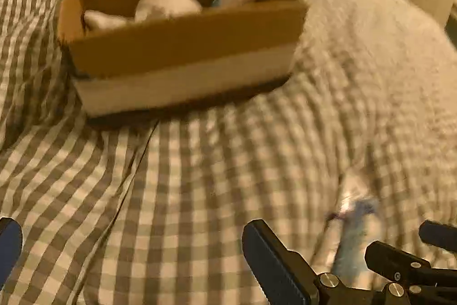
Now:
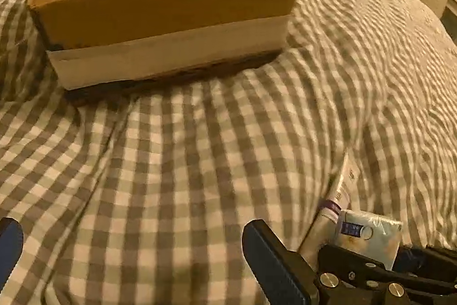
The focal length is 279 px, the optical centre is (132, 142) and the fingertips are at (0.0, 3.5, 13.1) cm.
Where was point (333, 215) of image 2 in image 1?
[339, 228]
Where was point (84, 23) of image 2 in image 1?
[109, 56]
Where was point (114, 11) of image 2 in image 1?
[136, 45]
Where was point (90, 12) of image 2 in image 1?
[115, 46]
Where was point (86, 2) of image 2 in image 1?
[110, 38]
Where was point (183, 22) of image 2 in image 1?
[199, 54]
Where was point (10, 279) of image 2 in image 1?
[43, 289]
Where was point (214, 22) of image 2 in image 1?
[228, 53]
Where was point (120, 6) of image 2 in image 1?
[142, 41]
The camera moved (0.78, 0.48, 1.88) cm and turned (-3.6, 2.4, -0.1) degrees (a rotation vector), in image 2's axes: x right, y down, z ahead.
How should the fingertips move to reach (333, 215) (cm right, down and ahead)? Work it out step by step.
Same point in image 1: (339, 228)
Lens distortion: too large to triangulate
Depth ≈ 15.7 cm
Right of the camera ≈ 14.4 cm
Down from the camera ≈ 5.2 cm
From the fingertips = (right, down, depth) - fingertips = (14.4, 5.2, 15.7) - (0.0, 3.5, 13.1) = (14.4, 1.7, 2.6) cm
Between the fingers? no
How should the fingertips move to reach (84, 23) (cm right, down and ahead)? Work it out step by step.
Same point in image 1: (109, 56)
Lens distortion: too large to triangulate
Depth ≈ 17.8 cm
Right of the camera ≈ -3.3 cm
Down from the camera ≈ -8.2 cm
From the fingertips = (right, down, depth) - fingertips = (-3.3, -8.2, 17.8) - (0.0, 3.5, 13.1) = (-3.3, -11.7, 4.7) cm
Between the fingers? no
